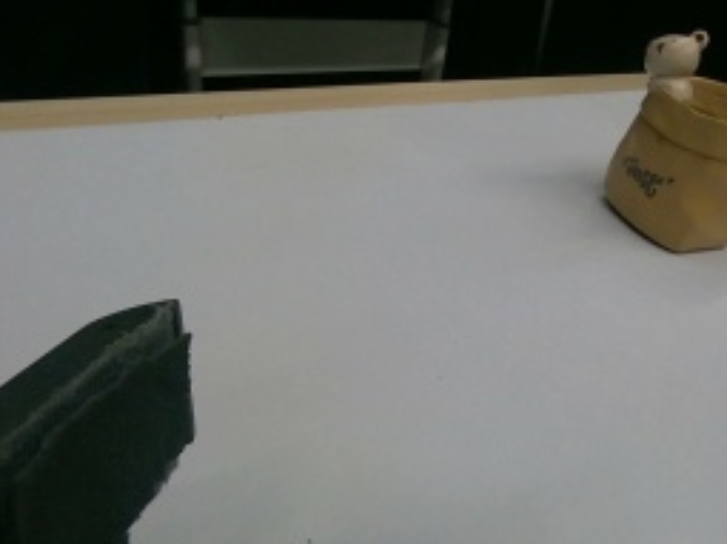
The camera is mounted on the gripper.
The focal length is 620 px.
Q: For this image, determine the depth of pixel [514, 274]. [inches]
A: 11.7 inches
Q: How far is pixel [648, 223] from me, looking through this camera (inches)?
A: 13.0 inches
Q: Where along the depth axis is pixel [337, 505], counting from the camera (inches)?
A: 7.4 inches
Q: Can you tell how far pixel [486, 240] is from the camera (inches)?
A: 12.7 inches
Q: Tell me how far into the scene pixel [198, 61] sits, measured from the camera. [inches]
A: 62.0 inches
Q: Pixel [446, 186] — depth (inches)?
A: 14.4 inches
